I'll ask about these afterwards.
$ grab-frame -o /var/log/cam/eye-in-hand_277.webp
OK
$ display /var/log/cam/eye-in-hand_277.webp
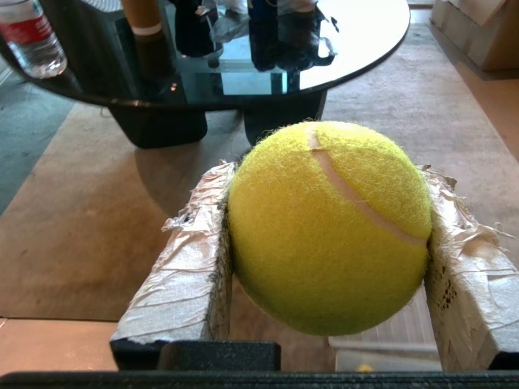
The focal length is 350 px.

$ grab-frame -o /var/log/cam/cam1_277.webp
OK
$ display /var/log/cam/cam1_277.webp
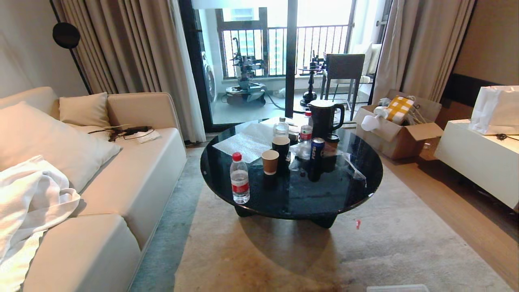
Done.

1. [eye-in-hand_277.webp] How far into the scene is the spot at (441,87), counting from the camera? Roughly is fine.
approximately 1.34 m
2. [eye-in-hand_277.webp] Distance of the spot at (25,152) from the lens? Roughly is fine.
approximately 1.19 m
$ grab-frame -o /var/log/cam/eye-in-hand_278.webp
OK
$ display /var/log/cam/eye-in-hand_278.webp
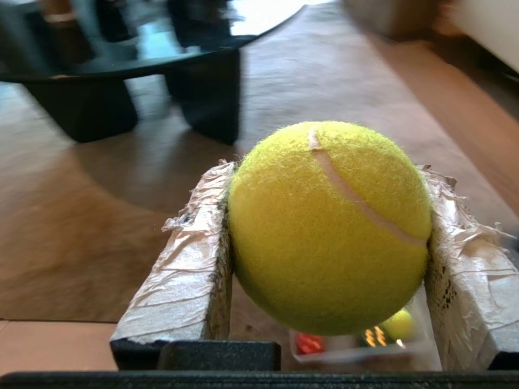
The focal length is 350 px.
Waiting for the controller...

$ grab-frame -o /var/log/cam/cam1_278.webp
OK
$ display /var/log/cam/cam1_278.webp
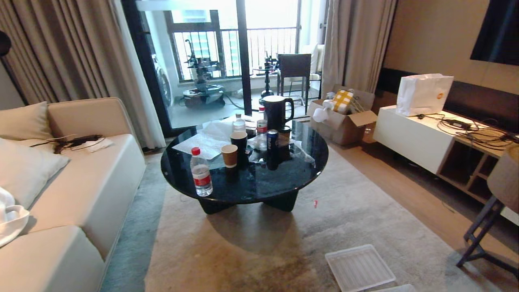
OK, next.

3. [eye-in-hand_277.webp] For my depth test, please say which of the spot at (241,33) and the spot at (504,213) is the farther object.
the spot at (504,213)
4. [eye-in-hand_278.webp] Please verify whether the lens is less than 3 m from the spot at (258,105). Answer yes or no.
yes
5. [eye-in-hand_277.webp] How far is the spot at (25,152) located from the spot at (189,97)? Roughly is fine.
approximately 0.88 m
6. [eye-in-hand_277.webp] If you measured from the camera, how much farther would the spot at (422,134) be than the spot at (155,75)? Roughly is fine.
approximately 0.52 m
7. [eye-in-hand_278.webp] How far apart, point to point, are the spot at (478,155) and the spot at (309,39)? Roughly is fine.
approximately 0.96 m
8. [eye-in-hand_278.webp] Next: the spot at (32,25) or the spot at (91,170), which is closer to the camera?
the spot at (32,25)
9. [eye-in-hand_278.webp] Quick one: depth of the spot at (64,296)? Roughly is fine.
approximately 0.85 m
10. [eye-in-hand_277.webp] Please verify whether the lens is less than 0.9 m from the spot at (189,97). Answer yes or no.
yes
